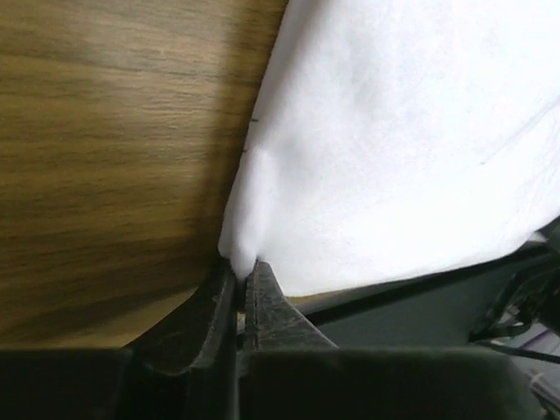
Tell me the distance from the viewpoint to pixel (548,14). 15.5 centimetres
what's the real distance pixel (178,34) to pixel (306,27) 3.2 centimetres
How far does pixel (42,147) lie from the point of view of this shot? 9.2 centimetres
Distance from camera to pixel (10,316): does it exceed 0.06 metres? yes
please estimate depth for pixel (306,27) 10.9 centimetres
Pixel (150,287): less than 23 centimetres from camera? yes
